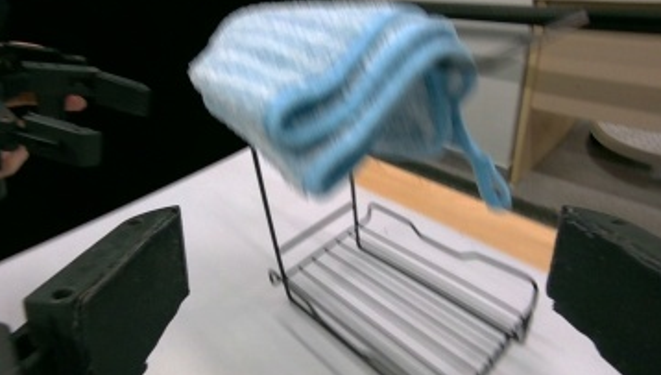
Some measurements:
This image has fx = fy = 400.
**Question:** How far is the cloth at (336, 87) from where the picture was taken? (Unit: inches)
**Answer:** 6.5 inches, roughly.

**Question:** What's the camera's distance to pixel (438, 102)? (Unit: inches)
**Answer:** That's 7.4 inches.

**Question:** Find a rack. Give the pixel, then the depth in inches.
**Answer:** (401, 309), 15.4 inches

